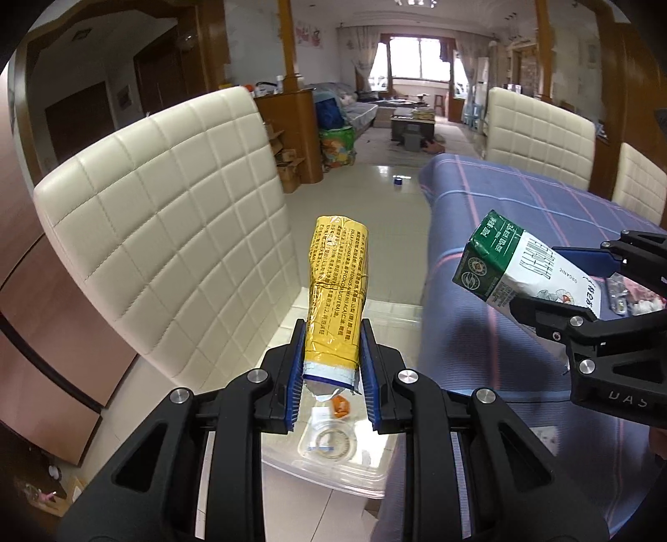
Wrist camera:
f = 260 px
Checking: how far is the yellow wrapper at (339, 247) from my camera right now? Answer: 12.2 cm.
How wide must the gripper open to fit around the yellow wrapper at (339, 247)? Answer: 2.4 cm.
